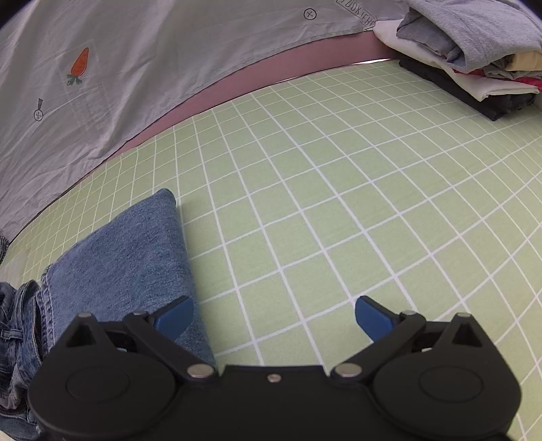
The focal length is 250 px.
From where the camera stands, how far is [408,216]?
0.663 feet

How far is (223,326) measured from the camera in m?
0.182

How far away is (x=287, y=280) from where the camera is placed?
0.637ft

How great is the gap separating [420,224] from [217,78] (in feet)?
1.371

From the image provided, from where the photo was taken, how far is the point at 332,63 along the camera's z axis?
42.8 cm

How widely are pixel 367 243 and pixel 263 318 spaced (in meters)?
0.101

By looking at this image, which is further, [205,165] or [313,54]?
[313,54]

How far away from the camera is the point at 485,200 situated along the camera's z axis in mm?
191

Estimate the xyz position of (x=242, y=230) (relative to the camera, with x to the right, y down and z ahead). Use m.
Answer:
(-0.032, -0.005, 0.233)

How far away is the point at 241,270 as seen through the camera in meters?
0.208

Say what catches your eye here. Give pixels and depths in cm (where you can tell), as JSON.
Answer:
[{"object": "jeans", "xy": [128, 248]}, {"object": "mat", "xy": [321, 203], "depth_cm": 23.1}]

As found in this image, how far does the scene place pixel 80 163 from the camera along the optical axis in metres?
0.389

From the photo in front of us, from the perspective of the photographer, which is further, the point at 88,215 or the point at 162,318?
the point at 88,215

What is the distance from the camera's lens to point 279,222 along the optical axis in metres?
0.229

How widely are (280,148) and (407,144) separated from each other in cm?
15.4

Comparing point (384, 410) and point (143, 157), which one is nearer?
point (384, 410)

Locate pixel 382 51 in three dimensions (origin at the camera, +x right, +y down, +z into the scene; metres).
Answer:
(0.238, -0.415, 0.422)

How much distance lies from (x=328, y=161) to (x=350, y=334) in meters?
0.181
